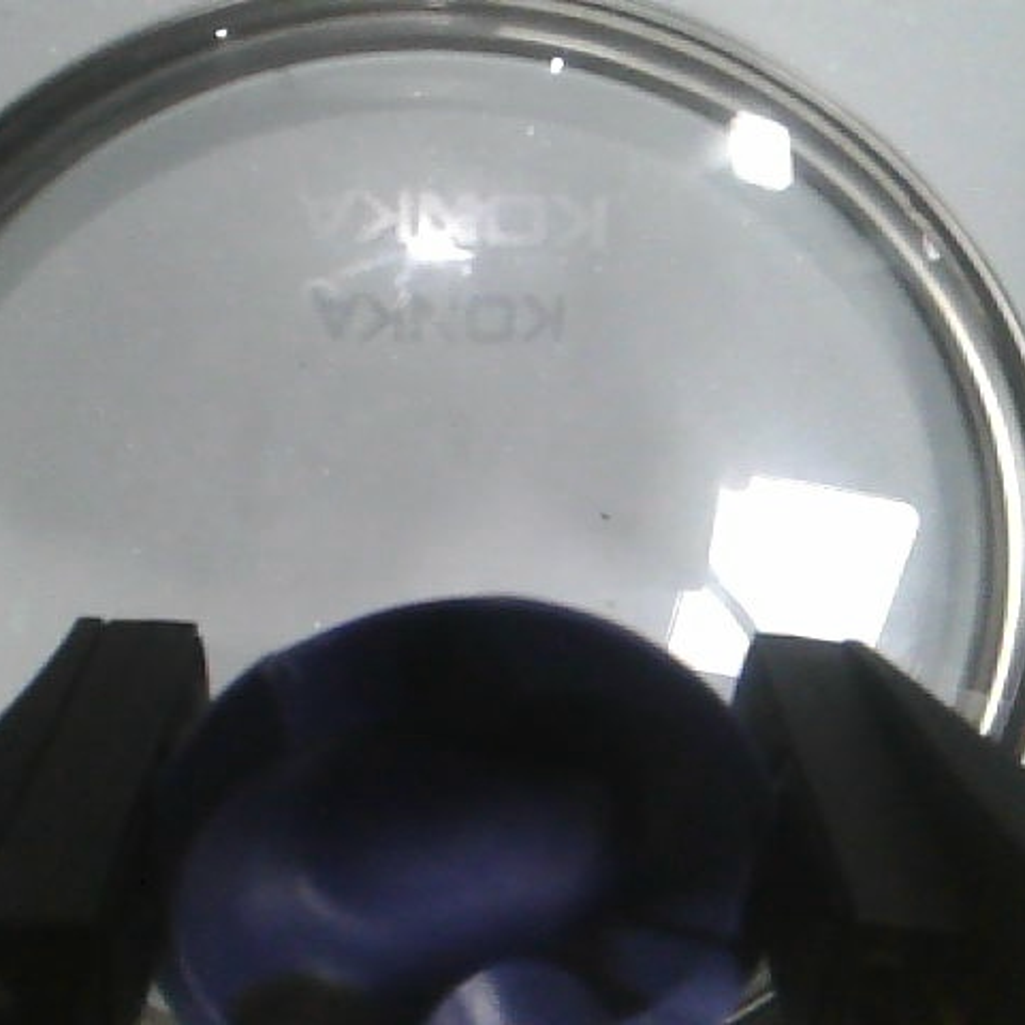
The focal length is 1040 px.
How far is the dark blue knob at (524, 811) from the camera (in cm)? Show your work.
Real size ≈ 5.2 cm
Endpoints: (165, 811), (757, 811)
Apparent size = 757 − 165 = 592 px
Distance from the camera = focal length × real size / apparent size = 1040 × 5.2 / 592 = 9.1 cm
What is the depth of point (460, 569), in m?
0.15
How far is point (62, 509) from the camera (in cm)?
14.7
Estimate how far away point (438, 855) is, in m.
0.09
